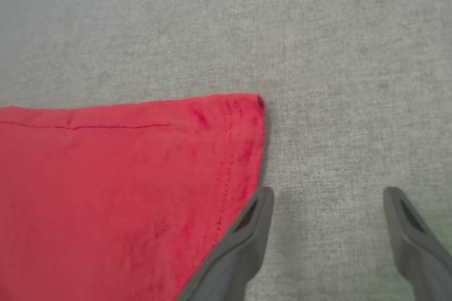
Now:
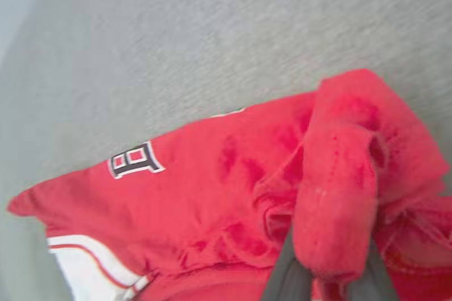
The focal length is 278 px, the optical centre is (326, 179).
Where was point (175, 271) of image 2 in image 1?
out of view
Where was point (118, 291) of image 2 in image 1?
out of view
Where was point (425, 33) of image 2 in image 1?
out of view
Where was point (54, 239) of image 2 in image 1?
out of view
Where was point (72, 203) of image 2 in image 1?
out of view
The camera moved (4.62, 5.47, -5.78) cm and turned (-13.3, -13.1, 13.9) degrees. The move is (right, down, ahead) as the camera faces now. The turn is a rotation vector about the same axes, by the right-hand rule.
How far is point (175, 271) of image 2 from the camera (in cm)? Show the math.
Match in image 1: out of view, so can't triangulate
Estimated depth ≈ 21.4 cm
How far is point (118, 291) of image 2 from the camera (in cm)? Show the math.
Match in image 1: out of view, so can't triangulate
Estimated depth ≈ 24.2 cm
